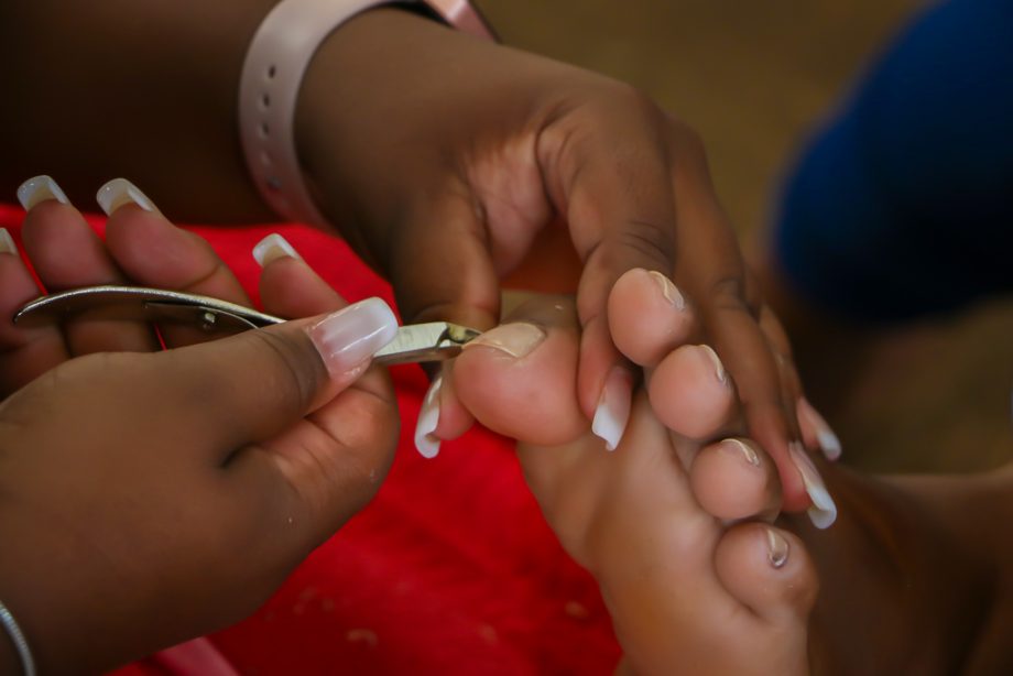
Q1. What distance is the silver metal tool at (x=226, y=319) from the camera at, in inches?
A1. Around 14.7 inches.

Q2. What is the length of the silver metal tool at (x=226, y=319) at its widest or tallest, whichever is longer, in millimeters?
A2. Around 100 millimeters.

